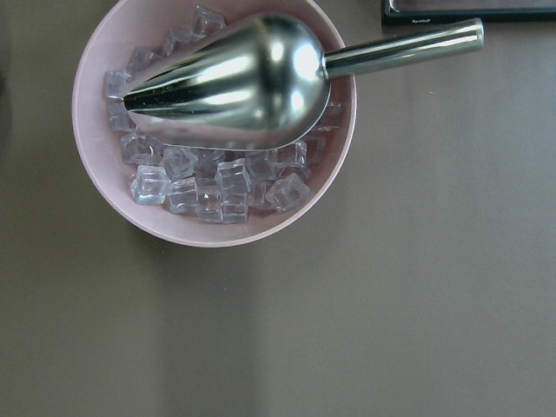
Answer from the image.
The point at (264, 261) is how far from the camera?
14.5 inches.

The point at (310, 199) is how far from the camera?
10.9 inches.

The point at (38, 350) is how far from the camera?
14.9 inches.

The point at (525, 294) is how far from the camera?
14.0 inches.

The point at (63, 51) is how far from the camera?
15.2 inches.

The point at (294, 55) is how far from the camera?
10.1 inches.

